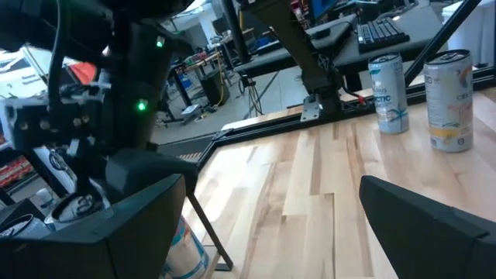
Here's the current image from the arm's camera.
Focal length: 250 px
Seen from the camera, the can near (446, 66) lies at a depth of 35.9 cm.
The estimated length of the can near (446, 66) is 16.0 cm.
